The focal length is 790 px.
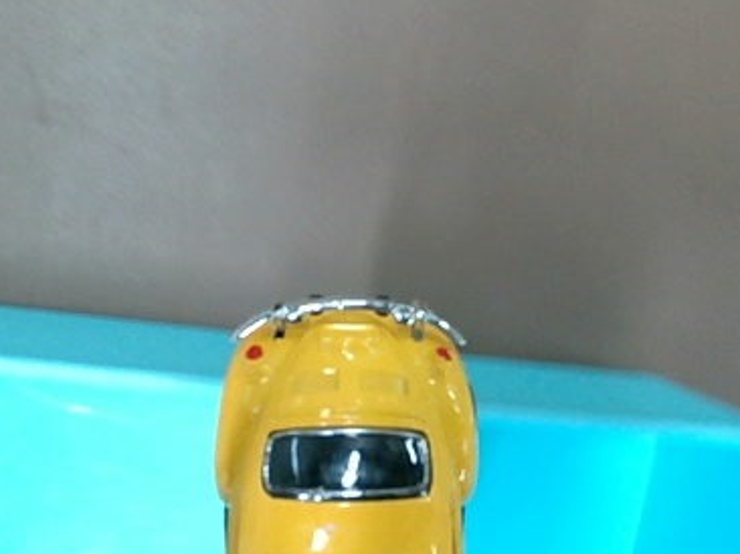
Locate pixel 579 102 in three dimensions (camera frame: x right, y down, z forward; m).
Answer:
(0.083, -0.069, 0.312)

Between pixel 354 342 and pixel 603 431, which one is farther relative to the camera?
pixel 603 431

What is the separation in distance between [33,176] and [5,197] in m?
0.01

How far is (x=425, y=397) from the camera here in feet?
0.42

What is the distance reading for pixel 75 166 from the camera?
11.63 inches

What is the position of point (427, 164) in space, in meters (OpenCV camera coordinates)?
(0.023, -0.044, 0.309)

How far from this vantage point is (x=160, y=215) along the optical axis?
301 mm

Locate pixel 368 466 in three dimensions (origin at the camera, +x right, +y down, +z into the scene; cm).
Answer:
(0.0, 2.9, 11.9)

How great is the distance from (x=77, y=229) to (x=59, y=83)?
0.174 feet

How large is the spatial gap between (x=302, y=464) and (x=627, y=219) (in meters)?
0.24

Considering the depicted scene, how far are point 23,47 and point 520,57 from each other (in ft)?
0.60

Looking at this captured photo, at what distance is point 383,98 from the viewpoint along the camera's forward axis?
30.3 cm

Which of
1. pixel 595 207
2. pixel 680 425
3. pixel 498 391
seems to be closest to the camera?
pixel 680 425

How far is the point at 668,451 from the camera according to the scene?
0.32 metres

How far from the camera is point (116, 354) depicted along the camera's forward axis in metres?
0.23

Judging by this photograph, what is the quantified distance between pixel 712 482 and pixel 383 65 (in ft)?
0.66

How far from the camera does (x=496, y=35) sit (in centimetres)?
30.5

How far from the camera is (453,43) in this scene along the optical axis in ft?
0.99

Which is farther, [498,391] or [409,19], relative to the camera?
[409,19]

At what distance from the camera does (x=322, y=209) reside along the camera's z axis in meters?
0.31

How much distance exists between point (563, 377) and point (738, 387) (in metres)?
0.10

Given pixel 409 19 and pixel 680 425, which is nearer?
pixel 680 425

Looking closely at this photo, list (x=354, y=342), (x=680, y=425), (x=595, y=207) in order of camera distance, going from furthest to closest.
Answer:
(x=595, y=207)
(x=680, y=425)
(x=354, y=342)
